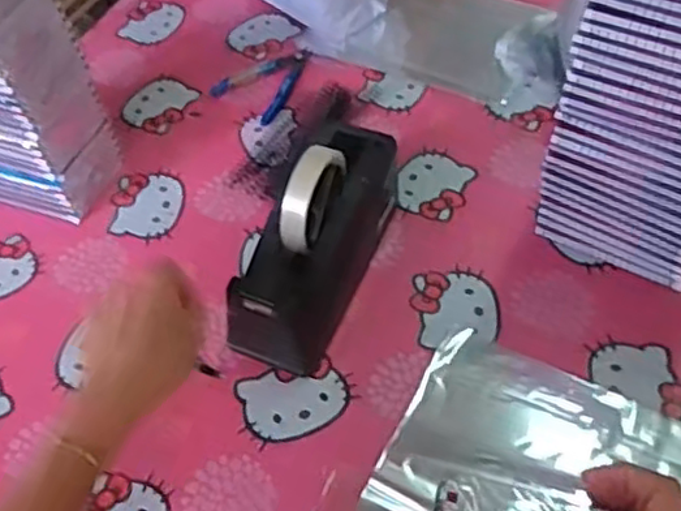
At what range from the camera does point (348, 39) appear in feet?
3.027

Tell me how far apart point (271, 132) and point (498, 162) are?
24.0 centimetres

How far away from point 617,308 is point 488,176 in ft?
0.592

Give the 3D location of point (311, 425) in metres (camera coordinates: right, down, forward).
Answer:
(-0.023, 0.133, 0.639)

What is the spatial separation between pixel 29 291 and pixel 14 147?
0.442 ft

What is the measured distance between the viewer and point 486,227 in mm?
739

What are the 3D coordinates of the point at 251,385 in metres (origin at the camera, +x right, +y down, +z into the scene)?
(-0.073, 0.105, 0.660)

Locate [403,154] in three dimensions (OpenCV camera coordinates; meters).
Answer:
(0.064, -0.105, 0.803)

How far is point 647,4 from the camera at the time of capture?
50.7 centimetres

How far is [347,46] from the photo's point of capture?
0.924 meters

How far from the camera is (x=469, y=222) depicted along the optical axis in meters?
0.745

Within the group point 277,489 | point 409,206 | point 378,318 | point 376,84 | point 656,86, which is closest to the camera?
point 656,86

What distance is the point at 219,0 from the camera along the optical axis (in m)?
0.978

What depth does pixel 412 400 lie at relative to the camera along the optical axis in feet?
2.093

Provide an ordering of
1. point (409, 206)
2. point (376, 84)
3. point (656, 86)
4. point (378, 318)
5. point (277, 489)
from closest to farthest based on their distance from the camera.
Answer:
point (656, 86), point (277, 489), point (378, 318), point (409, 206), point (376, 84)

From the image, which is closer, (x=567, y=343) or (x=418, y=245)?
(x=567, y=343)

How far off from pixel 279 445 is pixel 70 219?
32.4 cm

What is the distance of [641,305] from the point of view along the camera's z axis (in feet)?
2.225

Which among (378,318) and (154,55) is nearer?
(378,318)

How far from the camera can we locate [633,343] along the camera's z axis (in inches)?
25.99

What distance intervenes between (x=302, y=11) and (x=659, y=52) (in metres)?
0.460

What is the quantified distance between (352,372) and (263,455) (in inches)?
3.80

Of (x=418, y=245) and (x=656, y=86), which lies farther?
(x=418, y=245)
